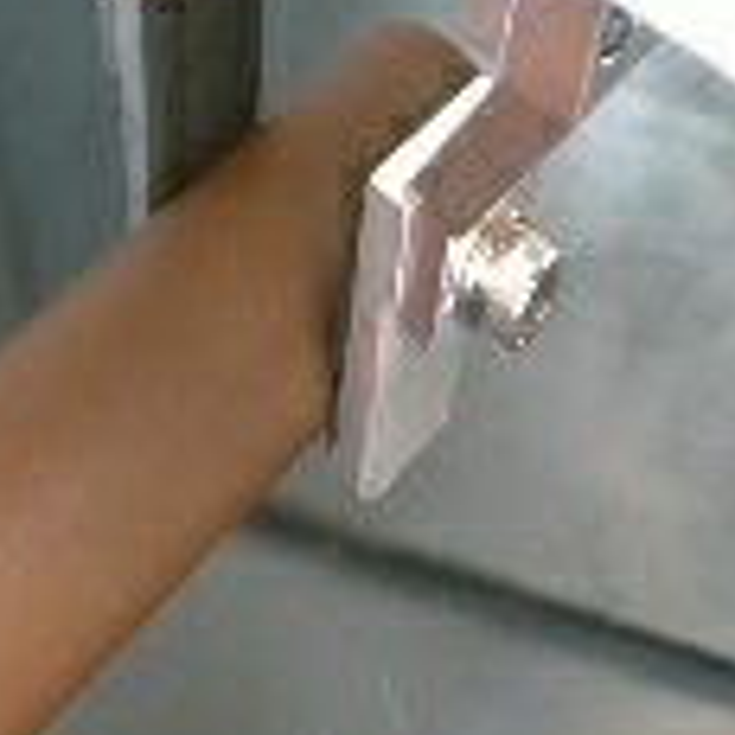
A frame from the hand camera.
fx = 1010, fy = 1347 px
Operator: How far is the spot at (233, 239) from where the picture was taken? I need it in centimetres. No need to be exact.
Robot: 14
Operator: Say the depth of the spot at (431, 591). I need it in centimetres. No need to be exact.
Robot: 34
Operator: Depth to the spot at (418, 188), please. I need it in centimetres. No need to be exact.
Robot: 12
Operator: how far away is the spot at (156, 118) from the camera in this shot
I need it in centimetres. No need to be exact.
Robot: 15
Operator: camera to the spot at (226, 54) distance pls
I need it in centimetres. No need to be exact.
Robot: 15
